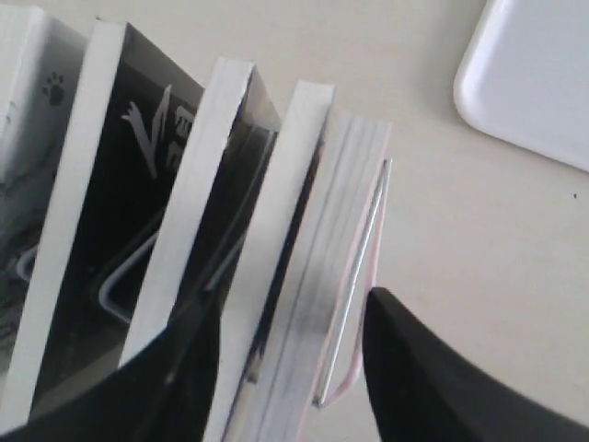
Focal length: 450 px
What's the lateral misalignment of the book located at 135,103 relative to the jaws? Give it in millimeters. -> Estimate: 54 mm left.
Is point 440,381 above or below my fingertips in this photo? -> Point 440,381 appears below the fingertips in the photo.
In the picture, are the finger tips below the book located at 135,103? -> Yes.
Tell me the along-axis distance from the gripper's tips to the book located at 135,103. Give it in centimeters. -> 6.2 cm forward.
